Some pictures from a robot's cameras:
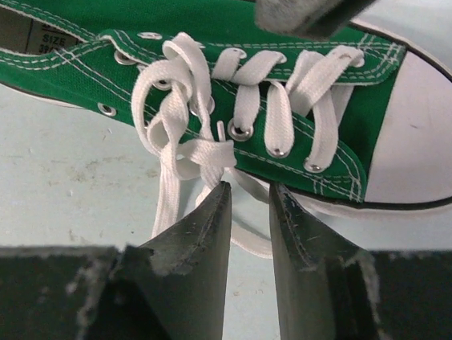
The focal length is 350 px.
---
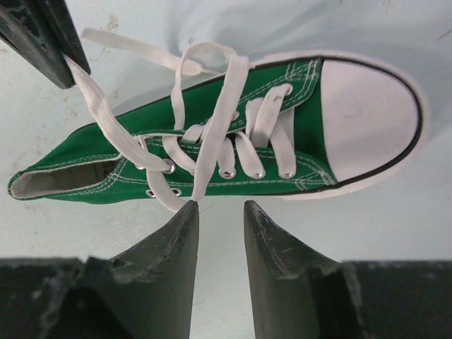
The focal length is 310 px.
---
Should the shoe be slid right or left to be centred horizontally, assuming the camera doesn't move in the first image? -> left
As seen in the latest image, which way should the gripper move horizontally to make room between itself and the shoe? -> left
